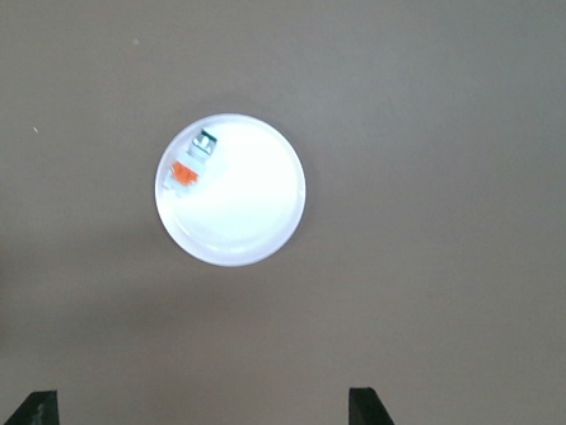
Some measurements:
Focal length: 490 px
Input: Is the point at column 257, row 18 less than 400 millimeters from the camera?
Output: Nope.
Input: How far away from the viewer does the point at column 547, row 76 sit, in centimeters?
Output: 62.5 centimeters.
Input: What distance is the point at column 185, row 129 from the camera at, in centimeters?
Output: 60.4 centimeters.
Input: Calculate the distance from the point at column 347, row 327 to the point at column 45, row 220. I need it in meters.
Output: 0.413 meters.
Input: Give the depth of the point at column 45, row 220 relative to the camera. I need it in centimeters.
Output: 60.3 centimeters.
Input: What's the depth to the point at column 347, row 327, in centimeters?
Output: 64.5 centimeters.
